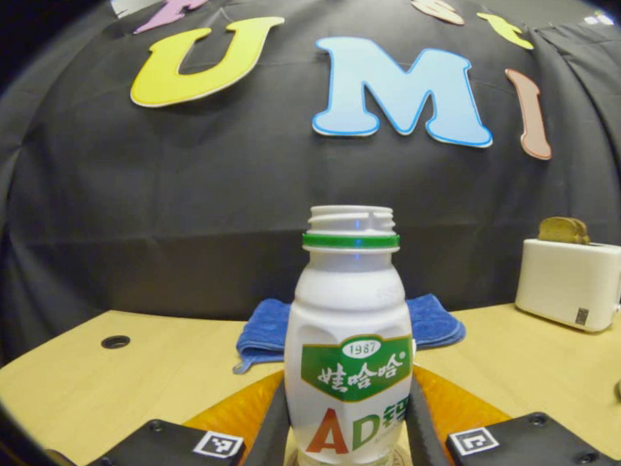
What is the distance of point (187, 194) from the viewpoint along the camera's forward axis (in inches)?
18.04

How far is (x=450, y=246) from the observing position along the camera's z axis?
1.537 feet

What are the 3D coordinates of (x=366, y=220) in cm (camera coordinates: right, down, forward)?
(2.0, -0.5, 9.3)

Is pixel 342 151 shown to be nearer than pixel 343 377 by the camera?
No

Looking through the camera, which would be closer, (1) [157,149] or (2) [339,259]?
(2) [339,259]

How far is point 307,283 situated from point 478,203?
50.7 cm

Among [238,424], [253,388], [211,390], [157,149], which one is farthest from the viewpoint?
[157,149]

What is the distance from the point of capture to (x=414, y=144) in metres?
0.457

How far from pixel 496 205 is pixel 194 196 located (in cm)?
60.6

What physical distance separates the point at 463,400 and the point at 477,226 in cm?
48.5

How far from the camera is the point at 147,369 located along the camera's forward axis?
280 mm

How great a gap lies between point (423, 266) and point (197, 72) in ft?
2.187

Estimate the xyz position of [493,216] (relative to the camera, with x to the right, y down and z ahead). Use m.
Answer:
(0.383, -0.048, 0.465)

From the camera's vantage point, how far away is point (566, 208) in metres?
0.470

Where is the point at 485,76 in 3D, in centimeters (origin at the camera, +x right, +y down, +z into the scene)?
(41.8, -46.9, 45.1)

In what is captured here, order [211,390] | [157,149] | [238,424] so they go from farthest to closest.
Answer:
[157,149] > [211,390] > [238,424]

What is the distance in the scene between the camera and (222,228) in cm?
46.2

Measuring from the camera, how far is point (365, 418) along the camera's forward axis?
0.273 ft

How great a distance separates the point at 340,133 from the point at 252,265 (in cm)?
31.3

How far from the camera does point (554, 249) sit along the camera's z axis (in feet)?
1.077

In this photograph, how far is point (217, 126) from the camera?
0.456m

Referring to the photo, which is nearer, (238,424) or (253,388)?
(238,424)

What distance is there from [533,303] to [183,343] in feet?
2.175
